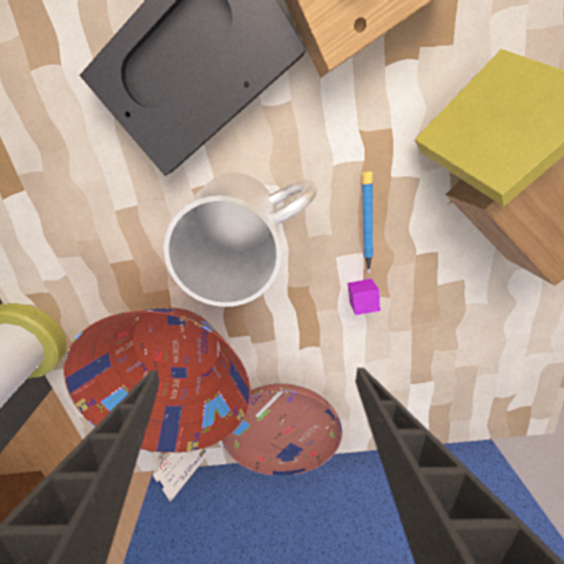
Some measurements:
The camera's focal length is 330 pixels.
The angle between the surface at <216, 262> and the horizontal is 90 deg.
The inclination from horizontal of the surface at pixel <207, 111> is 0 deg.
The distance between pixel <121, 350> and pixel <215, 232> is 171 mm.
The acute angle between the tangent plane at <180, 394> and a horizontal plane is 61 deg.
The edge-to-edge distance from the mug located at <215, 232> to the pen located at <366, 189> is 59 mm.
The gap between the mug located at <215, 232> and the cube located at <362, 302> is 94 mm.
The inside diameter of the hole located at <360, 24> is 8 mm.
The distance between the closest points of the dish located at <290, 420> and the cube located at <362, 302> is 111 mm.
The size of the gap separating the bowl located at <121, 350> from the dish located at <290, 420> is 27 mm.
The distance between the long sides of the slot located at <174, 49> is 39 mm.
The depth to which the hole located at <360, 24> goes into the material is 7 mm.
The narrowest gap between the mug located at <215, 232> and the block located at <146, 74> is 26 mm.
